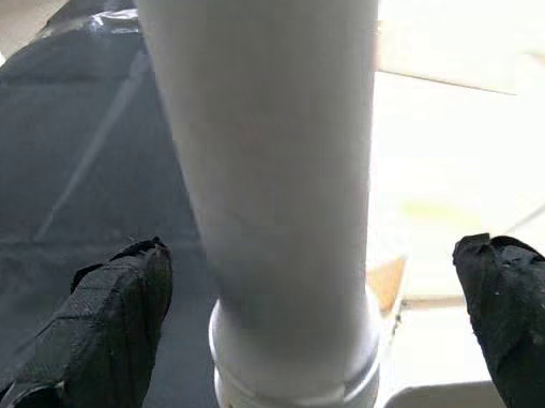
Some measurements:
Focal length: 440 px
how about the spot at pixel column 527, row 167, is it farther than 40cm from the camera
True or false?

False.

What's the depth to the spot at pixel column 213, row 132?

7.3cm.

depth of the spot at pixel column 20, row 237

29.0cm.

